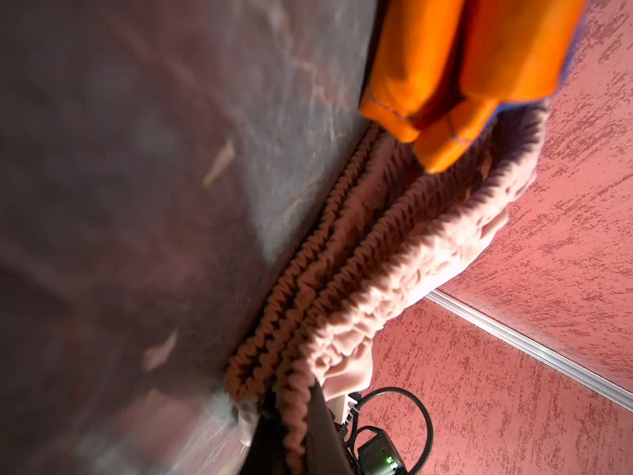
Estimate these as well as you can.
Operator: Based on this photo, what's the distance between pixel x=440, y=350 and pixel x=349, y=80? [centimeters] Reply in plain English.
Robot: In the real scene, pixel x=440, y=350 and pixel x=349, y=80 are separated by 102.1 centimeters, point to point.
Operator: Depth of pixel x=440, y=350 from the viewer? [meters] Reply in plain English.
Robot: In this image, the depth of pixel x=440, y=350 is roughly 0.922 meters.
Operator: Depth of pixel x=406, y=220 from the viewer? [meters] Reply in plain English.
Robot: Measured from the camera, pixel x=406, y=220 is 0.083 meters away.
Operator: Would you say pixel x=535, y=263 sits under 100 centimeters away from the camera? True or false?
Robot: True.
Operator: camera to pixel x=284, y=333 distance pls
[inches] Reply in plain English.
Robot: Pixel x=284, y=333 lies at roughly 2.9 inches from the camera.
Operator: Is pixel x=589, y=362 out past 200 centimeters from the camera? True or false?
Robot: False.
